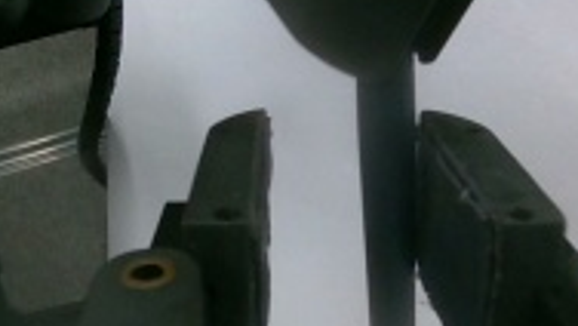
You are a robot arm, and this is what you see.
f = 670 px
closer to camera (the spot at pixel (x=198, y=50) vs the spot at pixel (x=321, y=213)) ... the spot at pixel (x=321, y=213)
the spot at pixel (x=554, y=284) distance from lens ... 73 mm
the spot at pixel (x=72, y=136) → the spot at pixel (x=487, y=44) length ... 1269 mm
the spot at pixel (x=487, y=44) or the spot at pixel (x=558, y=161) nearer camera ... the spot at pixel (x=558, y=161)
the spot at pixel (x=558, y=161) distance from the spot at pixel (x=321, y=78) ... 119 mm
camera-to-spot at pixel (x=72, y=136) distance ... 1461 mm
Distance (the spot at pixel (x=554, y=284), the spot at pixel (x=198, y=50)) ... 314 mm
